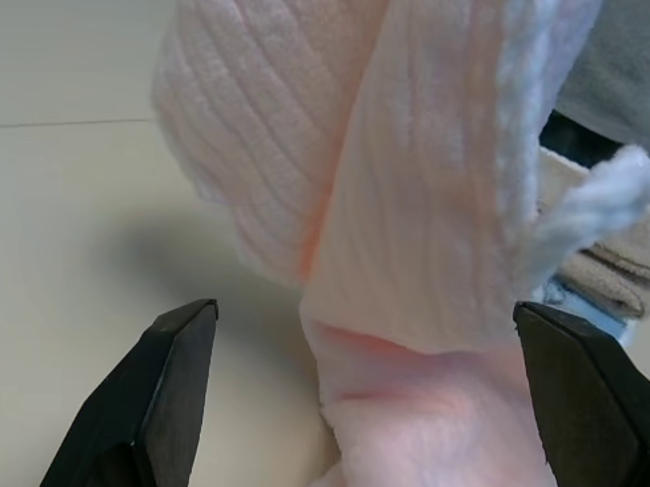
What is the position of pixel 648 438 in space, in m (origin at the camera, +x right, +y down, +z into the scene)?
(0.045, 0.027, 0.072)

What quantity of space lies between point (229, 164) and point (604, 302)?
28.7 centimetres

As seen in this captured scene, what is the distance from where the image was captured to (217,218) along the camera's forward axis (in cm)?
34.8

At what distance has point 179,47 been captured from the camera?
205 mm

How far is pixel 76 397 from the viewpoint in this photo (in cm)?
20.8

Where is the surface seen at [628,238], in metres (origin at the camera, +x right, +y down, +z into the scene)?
(0.206, -0.003, 0.360)

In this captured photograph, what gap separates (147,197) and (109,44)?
0.924 ft

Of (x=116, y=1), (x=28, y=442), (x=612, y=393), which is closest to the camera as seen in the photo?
(x=612, y=393)

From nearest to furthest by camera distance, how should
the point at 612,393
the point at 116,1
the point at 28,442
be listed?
1. the point at 612,393
2. the point at 28,442
3. the point at 116,1

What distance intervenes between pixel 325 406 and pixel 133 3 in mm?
637

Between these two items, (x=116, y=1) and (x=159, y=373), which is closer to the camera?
(x=159, y=373)

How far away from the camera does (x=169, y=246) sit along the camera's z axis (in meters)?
0.308

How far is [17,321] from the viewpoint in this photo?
0.746ft

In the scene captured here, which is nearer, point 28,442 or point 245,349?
point 28,442

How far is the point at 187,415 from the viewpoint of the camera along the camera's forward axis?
9.5 cm

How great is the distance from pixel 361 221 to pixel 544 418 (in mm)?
78

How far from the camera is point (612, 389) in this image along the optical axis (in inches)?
3.19

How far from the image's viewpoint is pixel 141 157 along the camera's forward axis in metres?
0.378

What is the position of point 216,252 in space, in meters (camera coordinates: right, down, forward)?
(-0.066, 0.006, 0.319)

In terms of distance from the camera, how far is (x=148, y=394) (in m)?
0.079

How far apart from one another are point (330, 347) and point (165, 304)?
9.9cm
